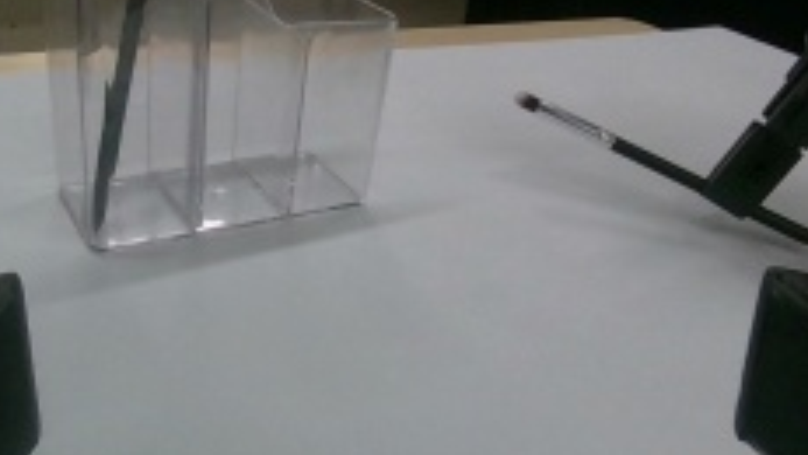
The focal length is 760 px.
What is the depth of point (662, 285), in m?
0.318
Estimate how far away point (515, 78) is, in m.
0.523
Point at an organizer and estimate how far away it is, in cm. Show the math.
Position in the image: (264, 50)
Edge pixels: (54, 96), (383, 96)
Size in pixels = 383 − 54 = 329 px
True size ≈ 12.9 cm
Distance from the camera = focal length × true size / size in pixels = 760 × 12.9 / 329 = 29.8 cm
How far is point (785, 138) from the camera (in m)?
0.323
